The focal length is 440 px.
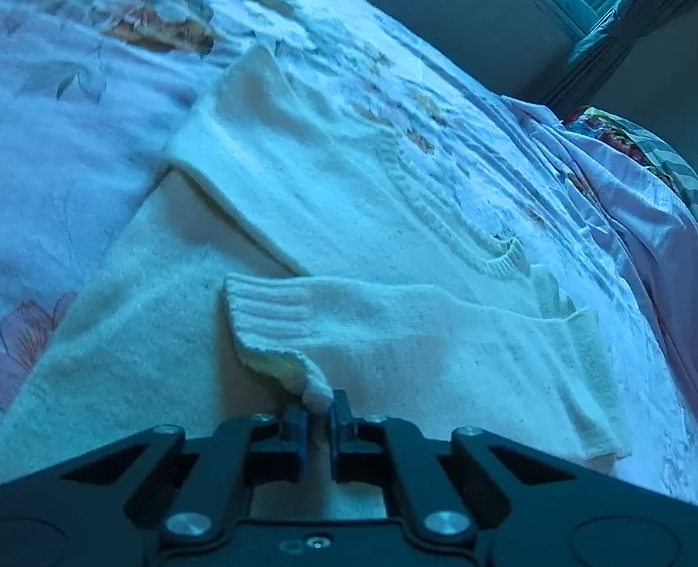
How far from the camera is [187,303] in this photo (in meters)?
0.15

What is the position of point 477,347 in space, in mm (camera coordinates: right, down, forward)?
(72, 35, 236)

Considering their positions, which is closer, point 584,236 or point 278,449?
point 278,449

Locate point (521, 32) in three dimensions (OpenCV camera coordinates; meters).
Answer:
(0.754, -1.071, 1.541)

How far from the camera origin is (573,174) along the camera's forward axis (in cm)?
85.8

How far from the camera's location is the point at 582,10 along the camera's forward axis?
171.0 cm

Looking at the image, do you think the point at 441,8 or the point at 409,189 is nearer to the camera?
the point at 409,189

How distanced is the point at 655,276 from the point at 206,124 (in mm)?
860

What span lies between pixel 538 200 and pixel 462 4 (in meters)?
1.37

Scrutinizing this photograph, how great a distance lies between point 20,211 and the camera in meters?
0.14

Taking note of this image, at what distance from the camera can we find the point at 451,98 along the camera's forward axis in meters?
0.67

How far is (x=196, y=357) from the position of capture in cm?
14.5

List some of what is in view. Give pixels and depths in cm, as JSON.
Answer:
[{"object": "small cream knitted sweater", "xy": [359, 225], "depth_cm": 25.6}, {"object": "patterned pillow", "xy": [671, 179], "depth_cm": 84.0}]

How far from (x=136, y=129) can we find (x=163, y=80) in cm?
6.3

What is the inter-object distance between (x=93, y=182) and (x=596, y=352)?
39.3 cm

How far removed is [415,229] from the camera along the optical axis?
0.951ft

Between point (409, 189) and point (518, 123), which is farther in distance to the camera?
point (518, 123)

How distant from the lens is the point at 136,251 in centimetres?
15.5
